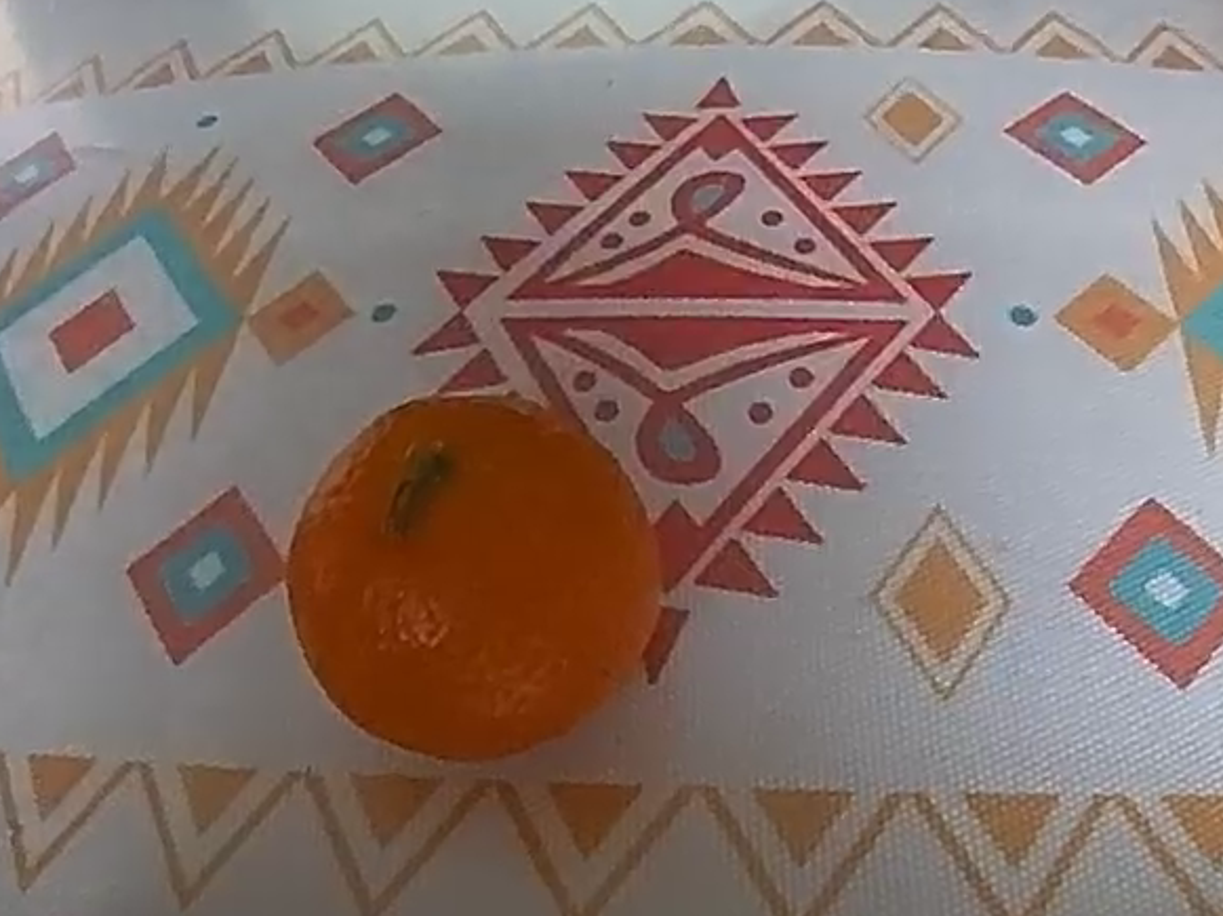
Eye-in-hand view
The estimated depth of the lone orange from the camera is 109mm.
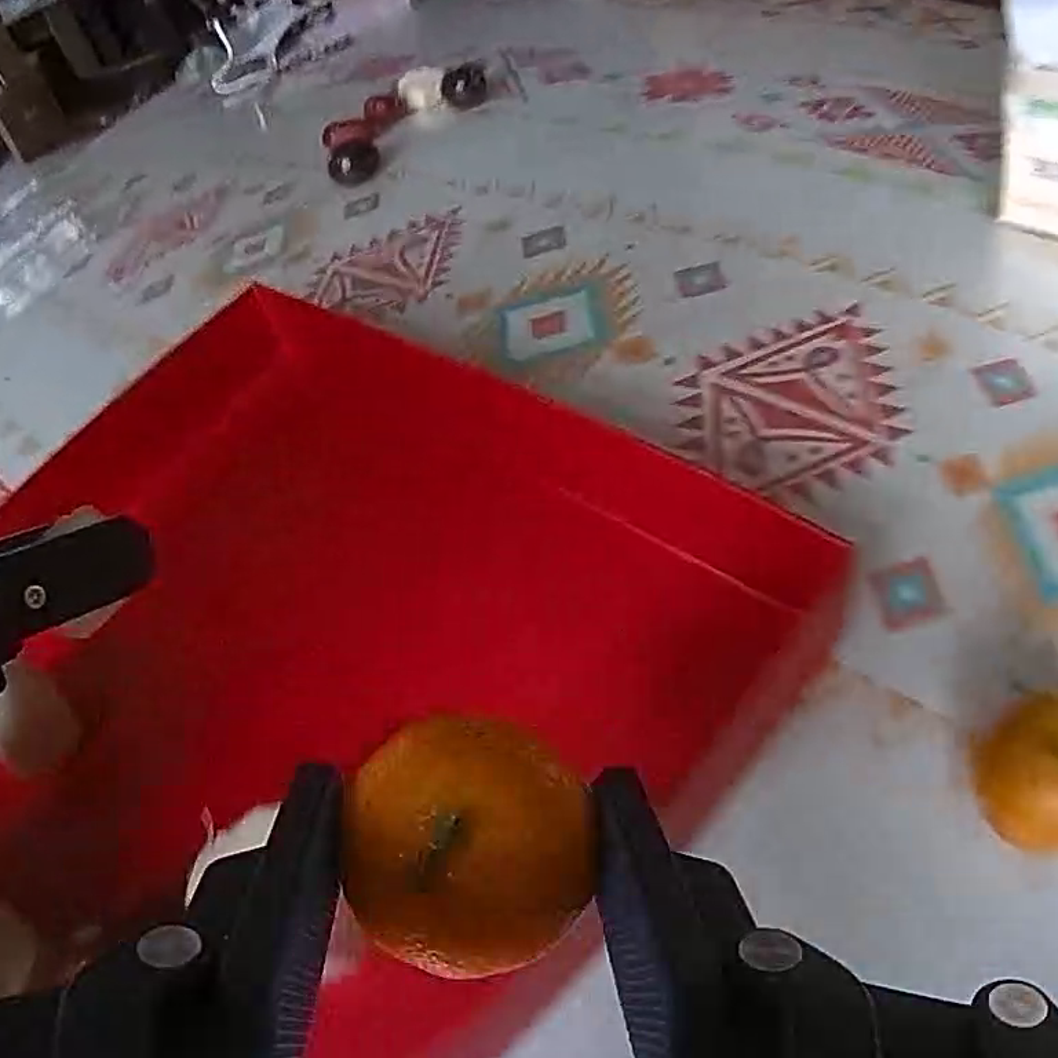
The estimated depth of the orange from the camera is 100mm.
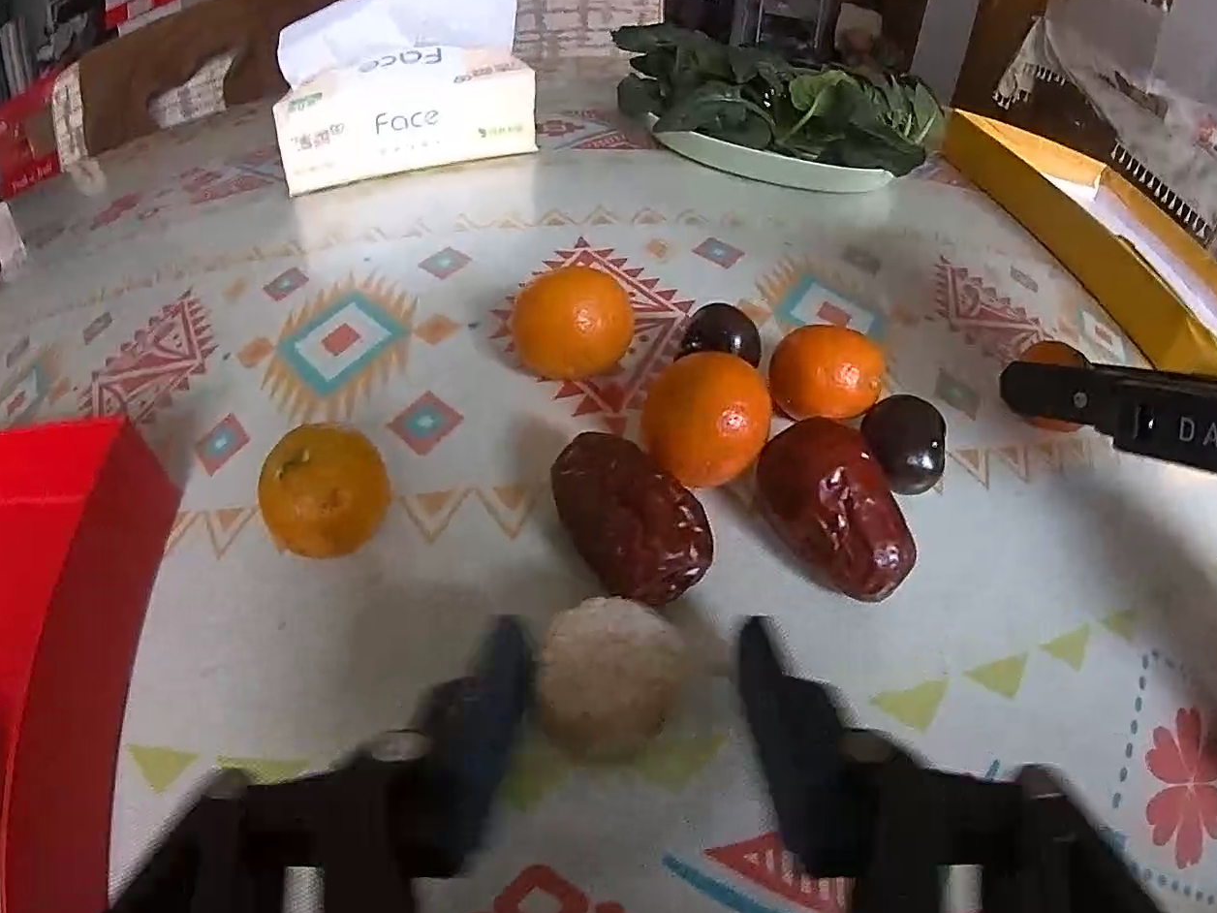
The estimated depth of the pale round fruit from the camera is 108mm.
